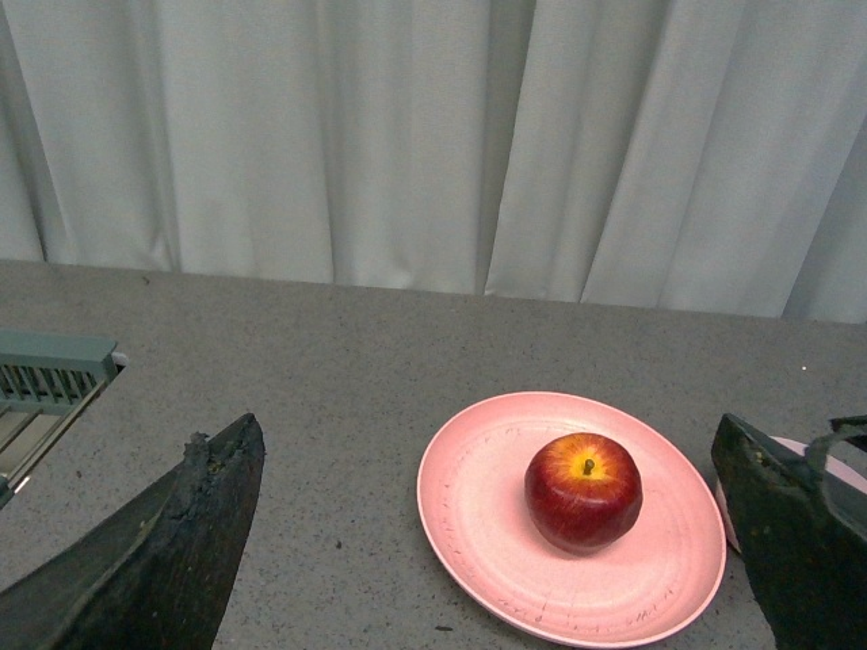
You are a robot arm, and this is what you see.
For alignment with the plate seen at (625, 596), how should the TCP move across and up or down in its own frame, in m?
You'd move 0.121 metres right and 0.271 metres down.

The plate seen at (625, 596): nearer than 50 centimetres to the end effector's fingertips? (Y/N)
Y.

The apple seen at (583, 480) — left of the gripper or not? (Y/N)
N.

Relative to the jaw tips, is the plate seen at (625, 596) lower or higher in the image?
In the image, the plate seen at (625, 596) appears lower than the jaw tips.

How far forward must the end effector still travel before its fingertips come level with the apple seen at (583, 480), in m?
About 0.186 metres, forward only.

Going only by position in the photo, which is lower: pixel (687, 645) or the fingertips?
In the photo, pixel (687, 645) appears lower than the fingertips.

